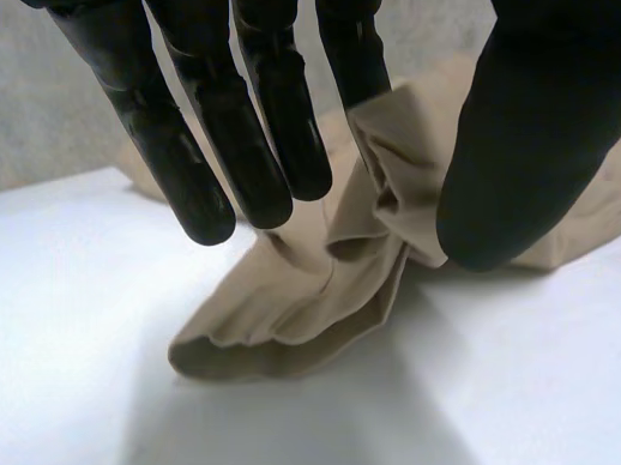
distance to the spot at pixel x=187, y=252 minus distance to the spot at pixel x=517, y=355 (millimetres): 150
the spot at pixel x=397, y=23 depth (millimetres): 691
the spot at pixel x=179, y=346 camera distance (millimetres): 217
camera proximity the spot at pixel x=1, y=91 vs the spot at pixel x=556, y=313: spot at pixel x=556, y=313
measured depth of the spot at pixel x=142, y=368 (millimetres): 215
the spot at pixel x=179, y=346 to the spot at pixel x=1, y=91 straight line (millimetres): 571
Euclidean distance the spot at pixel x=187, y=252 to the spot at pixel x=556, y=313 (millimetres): 233
